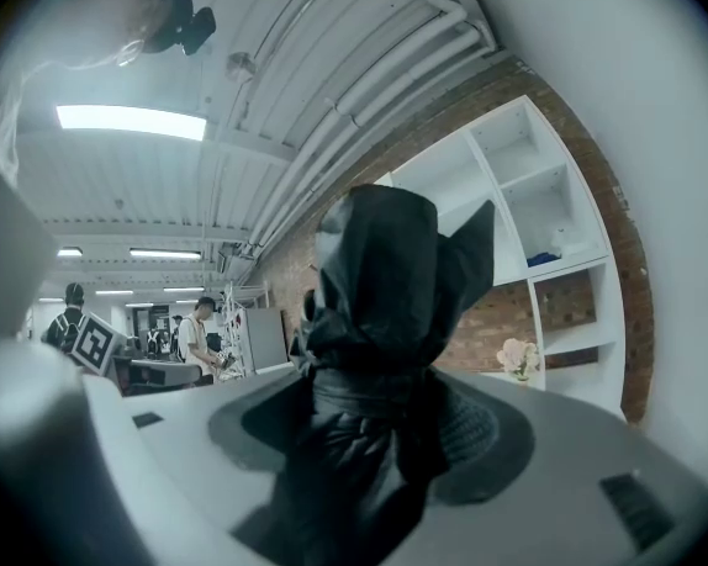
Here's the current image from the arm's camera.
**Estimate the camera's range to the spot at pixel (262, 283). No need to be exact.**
348 centimetres.

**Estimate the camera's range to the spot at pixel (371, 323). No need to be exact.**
8 centimetres.

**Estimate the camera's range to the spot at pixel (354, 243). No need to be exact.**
7 centimetres.

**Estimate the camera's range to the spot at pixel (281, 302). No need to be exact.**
274 centimetres.

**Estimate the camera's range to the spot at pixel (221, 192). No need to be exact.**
195 centimetres.

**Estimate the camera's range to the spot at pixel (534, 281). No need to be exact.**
44 centimetres.

